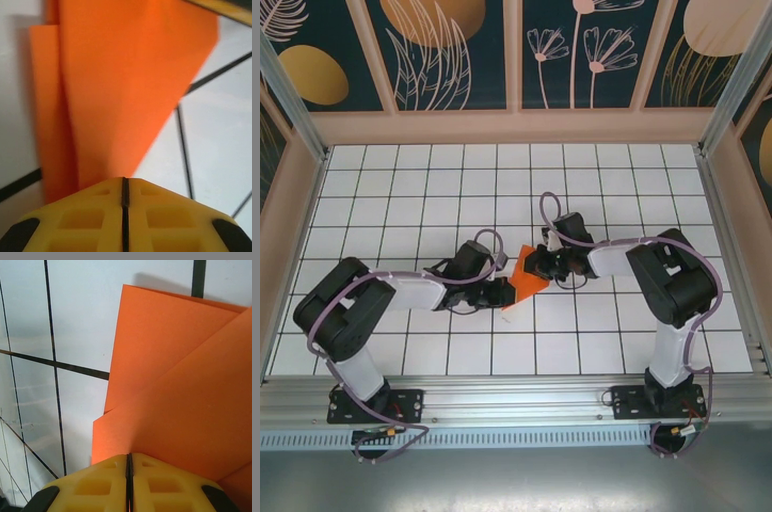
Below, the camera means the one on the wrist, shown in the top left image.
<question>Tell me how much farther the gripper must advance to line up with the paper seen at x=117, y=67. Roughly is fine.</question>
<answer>About 2 centimeters, forward only.</answer>
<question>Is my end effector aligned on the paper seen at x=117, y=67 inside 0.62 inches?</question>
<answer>No.</answer>
